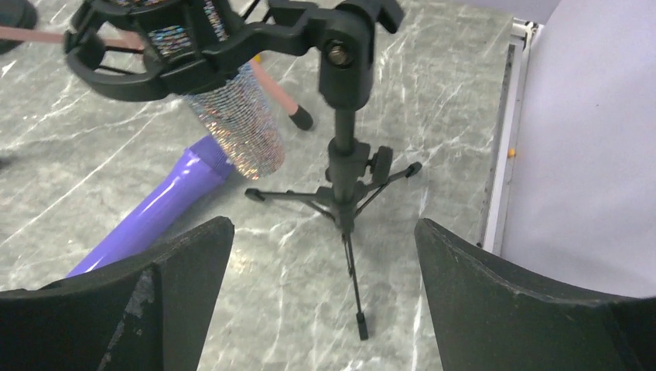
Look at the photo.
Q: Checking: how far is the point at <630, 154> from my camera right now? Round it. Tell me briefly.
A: 21 centimeters, roughly.
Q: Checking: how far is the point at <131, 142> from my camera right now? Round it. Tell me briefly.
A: 38 centimeters, roughly.
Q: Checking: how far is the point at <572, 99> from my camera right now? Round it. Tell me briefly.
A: 31 centimeters, roughly.
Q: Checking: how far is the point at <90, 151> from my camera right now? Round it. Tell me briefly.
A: 38 centimeters, roughly.
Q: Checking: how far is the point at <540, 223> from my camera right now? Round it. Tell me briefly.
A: 30 centimeters, roughly.
